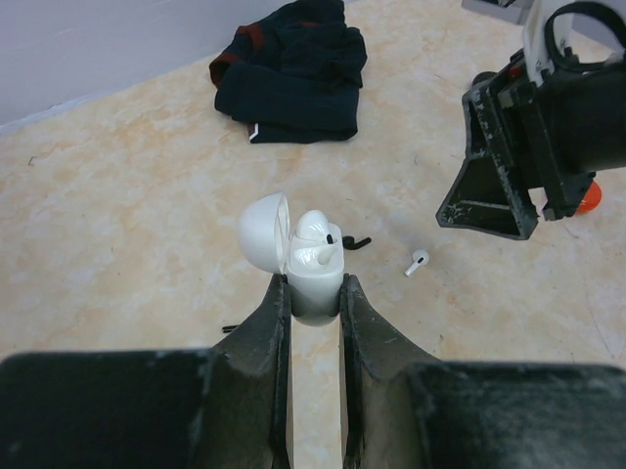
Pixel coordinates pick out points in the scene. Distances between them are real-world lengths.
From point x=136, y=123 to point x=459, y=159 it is 414 mm.
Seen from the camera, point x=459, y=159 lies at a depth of 464 mm.
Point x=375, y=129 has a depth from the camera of 492 mm.
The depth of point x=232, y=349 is 80 mm.
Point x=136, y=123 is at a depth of 496 mm.
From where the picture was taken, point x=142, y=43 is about 516 mm away.
